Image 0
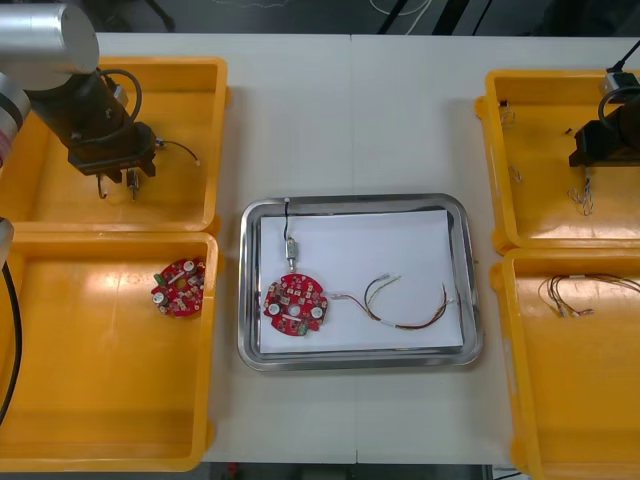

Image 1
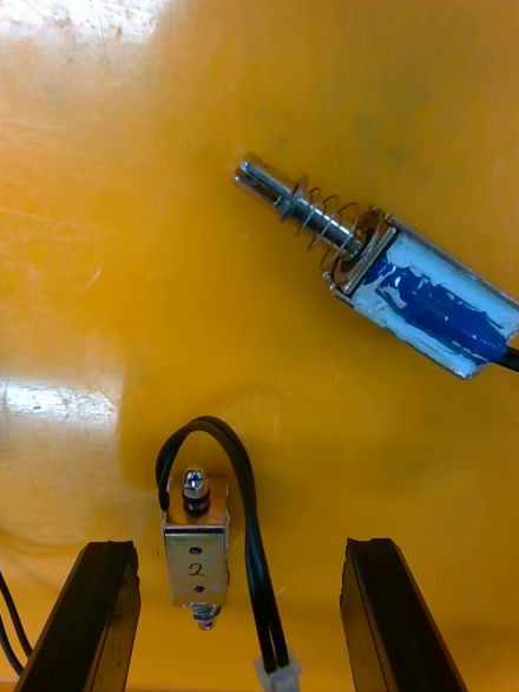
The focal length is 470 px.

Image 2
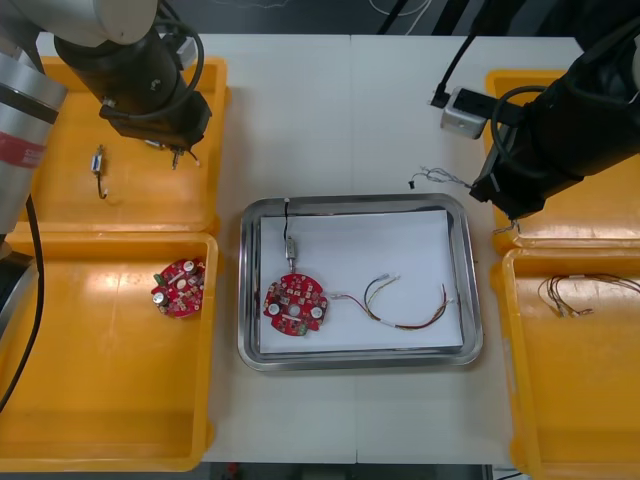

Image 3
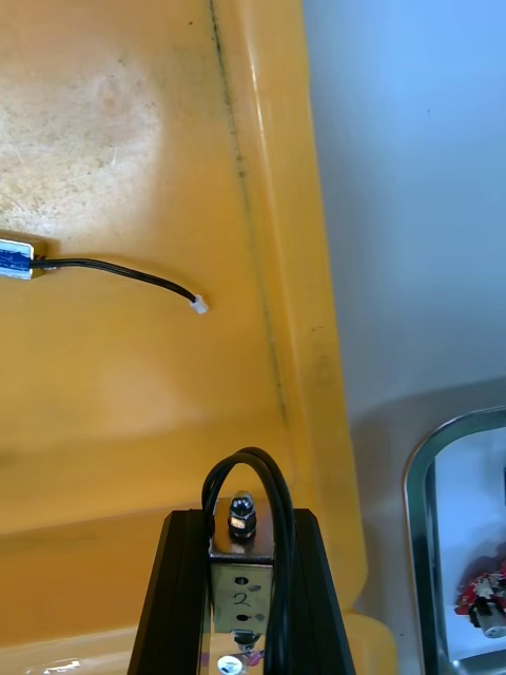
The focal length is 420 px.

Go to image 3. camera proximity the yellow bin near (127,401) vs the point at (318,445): the point at (318,445)
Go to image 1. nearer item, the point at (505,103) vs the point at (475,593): the point at (505,103)
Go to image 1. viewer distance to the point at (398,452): 0.110 m
